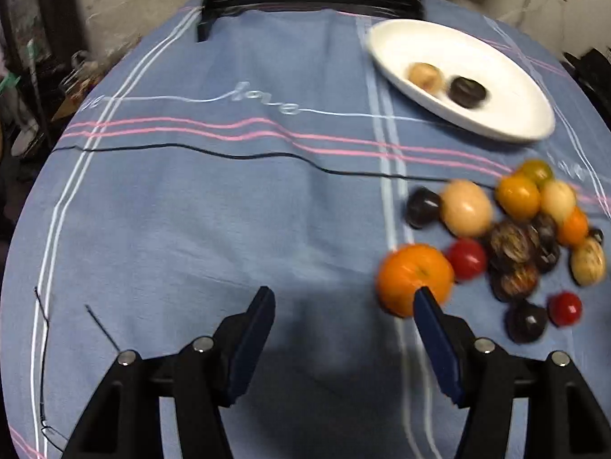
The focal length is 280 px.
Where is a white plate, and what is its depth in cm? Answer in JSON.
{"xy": [517, 113], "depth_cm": 29.2}
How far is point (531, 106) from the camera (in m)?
0.293
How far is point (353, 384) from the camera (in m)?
0.141
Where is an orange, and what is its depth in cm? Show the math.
Position in the image: (411, 267)
Endpoints: (377, 293), (450, 264)
Size in pixels = √((450 − 377)² + (293 − 264)²) = 79 px
Actual size ≈ 4.6 cm
Depth = focal length × actual size ÷ size in pixels = 280 × 4.6 ÷ 79 = 16.3 cm
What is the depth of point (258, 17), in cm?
33.6
